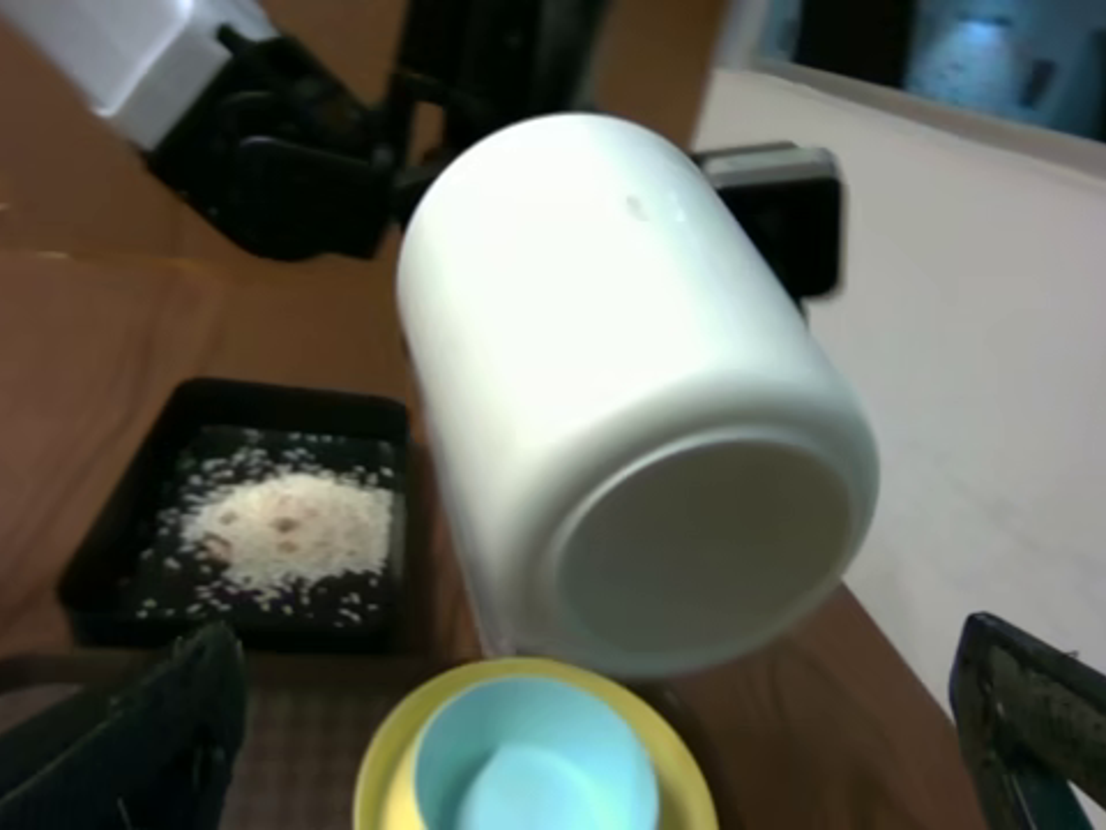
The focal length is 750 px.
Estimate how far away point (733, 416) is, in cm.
9.2
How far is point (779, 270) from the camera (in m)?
0.225
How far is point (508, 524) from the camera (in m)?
0.094
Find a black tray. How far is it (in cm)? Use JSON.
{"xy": [125, 591], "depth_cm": 45.8}
